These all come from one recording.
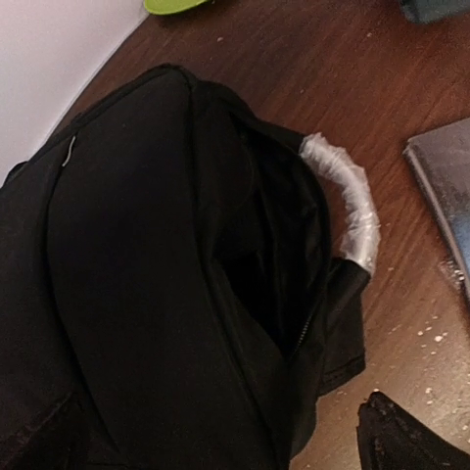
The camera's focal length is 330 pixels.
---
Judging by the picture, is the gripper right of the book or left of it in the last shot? left
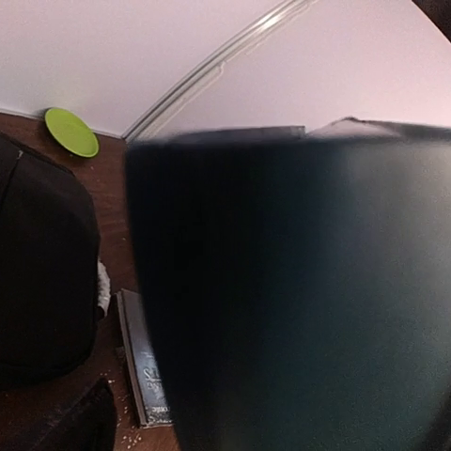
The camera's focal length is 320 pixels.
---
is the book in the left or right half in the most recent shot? left
